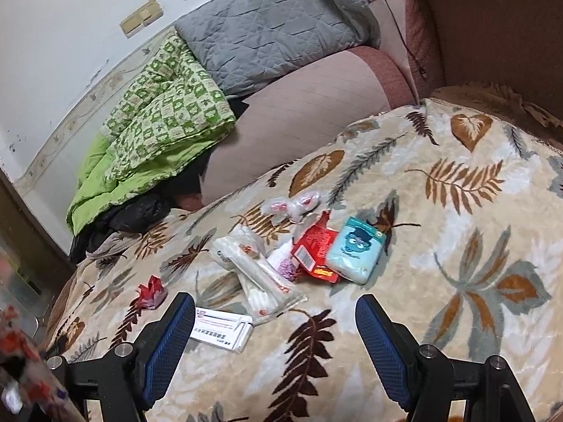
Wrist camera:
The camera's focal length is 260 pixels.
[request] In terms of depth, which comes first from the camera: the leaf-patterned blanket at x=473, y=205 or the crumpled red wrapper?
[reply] the leaf-patterned blanket
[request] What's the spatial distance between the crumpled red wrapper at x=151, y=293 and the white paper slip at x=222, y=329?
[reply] 18.6 centimeters
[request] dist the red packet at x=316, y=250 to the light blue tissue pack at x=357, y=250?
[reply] 5.5 centimeters
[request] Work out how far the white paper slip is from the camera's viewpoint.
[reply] 31.5 centimeters
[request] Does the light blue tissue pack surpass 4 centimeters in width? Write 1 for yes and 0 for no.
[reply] 1
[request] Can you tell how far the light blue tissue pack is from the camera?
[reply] 29.5 centimeters
